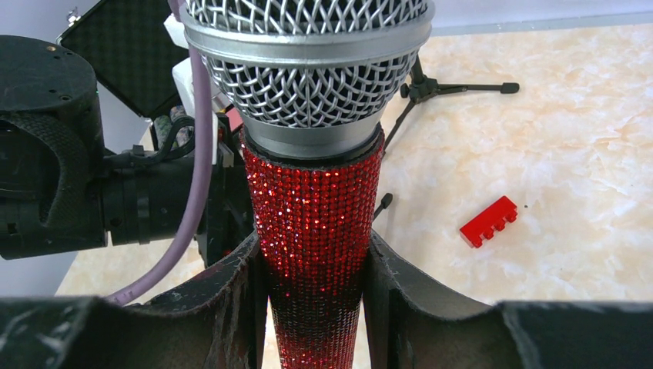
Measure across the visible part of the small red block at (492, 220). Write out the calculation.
Real span ~ 6.6 cm
Endpoints: (466, 240), (514, 204)
Span in the image = sqrt((514 - 466)**2 + (240 - 204)**2) = 60 px
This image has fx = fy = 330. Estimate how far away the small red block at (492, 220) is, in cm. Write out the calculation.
Depth = focal length * real span / span in the image = 330 * 6.6 / 60 = 36.3 cm
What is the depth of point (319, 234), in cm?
8.9
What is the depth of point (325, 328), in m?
0.118
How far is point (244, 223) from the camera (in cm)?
22.8
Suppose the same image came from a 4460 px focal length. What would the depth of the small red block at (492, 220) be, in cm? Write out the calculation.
Depth = focal length * real span / span in the image = 4460 * 6.6 / 60 = 490.6 cm
